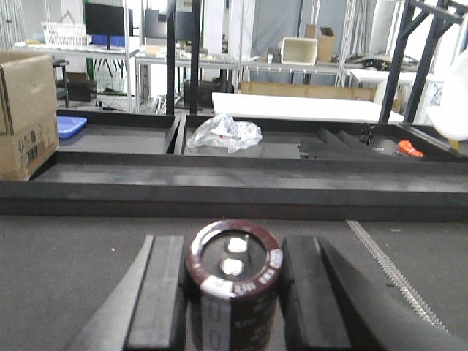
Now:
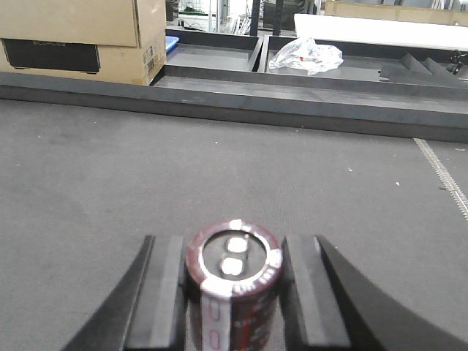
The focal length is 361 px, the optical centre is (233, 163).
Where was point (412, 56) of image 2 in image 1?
[326, 130]
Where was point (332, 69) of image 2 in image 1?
[252, 145]
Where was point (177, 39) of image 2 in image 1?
[85, 119]
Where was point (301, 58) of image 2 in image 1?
[220, 136]
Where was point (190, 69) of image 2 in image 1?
[89, 155]
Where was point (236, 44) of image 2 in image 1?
[152, 123]
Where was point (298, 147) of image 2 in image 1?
hidden
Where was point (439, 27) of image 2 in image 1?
[345, 102]
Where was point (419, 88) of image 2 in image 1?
[340, 163]
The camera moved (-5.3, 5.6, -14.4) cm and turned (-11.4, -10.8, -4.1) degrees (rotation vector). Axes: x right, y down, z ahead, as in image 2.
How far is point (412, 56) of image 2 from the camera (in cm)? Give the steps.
Match in image 1: (326, 130)
Lens distortion: small
With the camera's turn undone = (326, 130) rotated by (11.4, 10.8, 4.1) degrees = (414, 60)
Disparity in y = 60 - 56 = 4 px, too small to triangulate
Depth ≈ 166.1 cm
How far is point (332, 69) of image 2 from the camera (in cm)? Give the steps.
Match in image 1: (252, 145)
Lens distortion: small
With the camera's turn undone = (252, 145) rotated by (11.4, 10.8, 4.1) degrees = (328, 74)
Disparity in y = 74 - 69 = 5 px, too small to triangulate
Depth ≈ 155.2 cm
